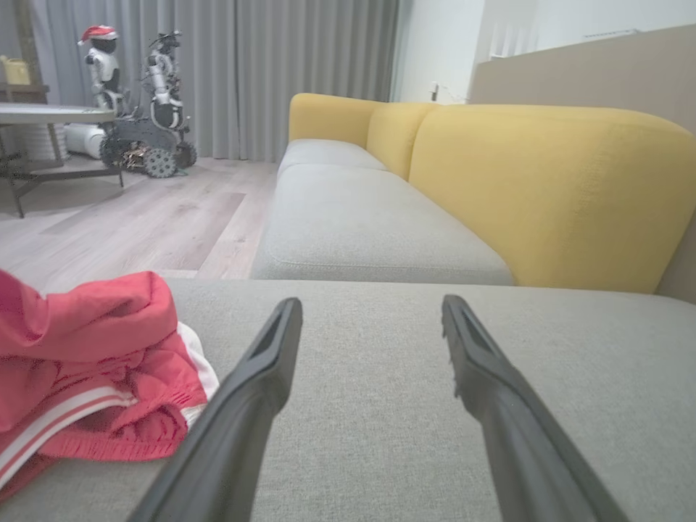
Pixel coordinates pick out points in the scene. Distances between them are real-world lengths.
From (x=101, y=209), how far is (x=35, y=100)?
46.31 inches

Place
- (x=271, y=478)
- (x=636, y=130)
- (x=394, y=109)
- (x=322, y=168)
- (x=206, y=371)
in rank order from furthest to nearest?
(x=394, y=109) → (x=322, y=168) → (x=636, y=130) → (x=206, y=371) → (x=271, y=478)

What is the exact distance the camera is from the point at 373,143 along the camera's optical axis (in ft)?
8.265

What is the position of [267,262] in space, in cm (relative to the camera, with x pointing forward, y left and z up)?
(71.6, 15.8, -0.3)

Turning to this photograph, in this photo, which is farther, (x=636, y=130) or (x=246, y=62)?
(x=246, y=62)

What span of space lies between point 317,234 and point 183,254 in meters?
0.898

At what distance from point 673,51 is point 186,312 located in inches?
46.07

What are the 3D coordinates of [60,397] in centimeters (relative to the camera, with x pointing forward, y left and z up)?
(23.6, 19.1, -9.1)

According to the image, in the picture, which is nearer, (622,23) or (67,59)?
(622,23)

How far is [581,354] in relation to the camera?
1.293ft

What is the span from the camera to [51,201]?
1.919m

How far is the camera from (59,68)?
3.128 m

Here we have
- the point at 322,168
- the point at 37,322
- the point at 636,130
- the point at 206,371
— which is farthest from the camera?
the point at 322,168

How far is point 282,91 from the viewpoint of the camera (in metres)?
3.408

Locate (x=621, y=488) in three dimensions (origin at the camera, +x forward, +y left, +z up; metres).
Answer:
(0.244, -0.211, -0.175)

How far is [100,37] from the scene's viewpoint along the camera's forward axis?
283.1 cm

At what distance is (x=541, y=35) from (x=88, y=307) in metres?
2.126

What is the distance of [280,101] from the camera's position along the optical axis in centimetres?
344.1

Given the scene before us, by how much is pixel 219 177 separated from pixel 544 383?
2.834 m

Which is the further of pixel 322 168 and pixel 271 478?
pixel 322 168

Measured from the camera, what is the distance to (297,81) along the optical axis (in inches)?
133.62

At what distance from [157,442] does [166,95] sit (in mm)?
2831

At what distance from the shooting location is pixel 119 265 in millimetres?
1320
